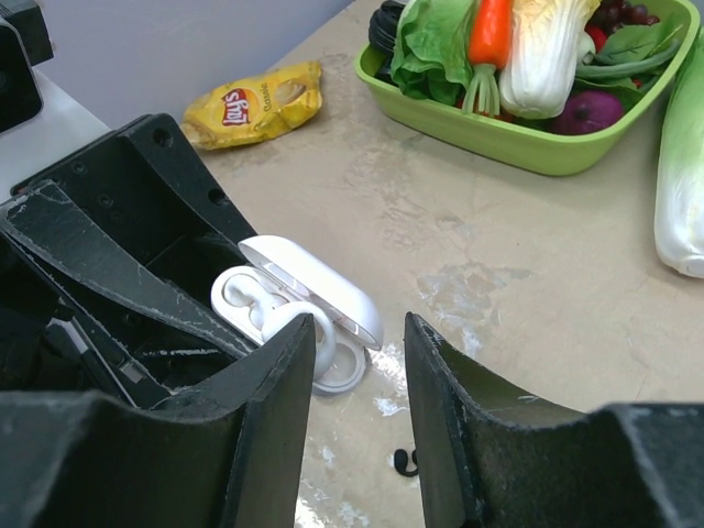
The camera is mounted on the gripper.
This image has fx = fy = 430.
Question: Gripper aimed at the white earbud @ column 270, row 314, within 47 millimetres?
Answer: Yes.

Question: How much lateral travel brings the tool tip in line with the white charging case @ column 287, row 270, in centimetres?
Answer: 2.4 centimetres left.

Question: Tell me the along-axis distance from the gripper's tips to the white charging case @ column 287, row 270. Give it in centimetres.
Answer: Approximately 1.6 centimetres.

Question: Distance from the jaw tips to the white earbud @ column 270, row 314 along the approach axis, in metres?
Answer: Approximately 0.005 metres.

